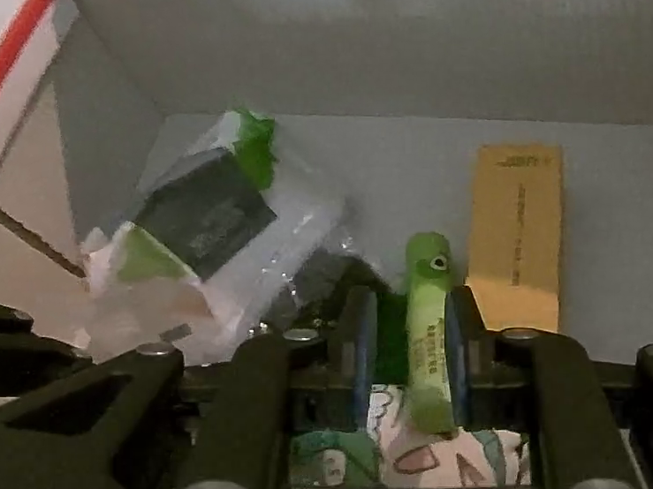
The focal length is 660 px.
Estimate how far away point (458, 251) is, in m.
0.25
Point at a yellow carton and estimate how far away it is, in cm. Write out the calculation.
Position in the image: (516, 237)
Opposite edges: (468, 236), (561, 238)
Size in pixels = sqrt((561 - 468)^2 + (238 - 236)^2) = 93 px
True size ≈ 3.0 cm
Depth = focal length * true size / size in pixels = 660 * 3.0 / 93 = 21.3 cm
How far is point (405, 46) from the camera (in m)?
0.25
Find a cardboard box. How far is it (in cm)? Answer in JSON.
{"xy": [418, 14], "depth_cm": 23.2}
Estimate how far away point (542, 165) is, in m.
0.22
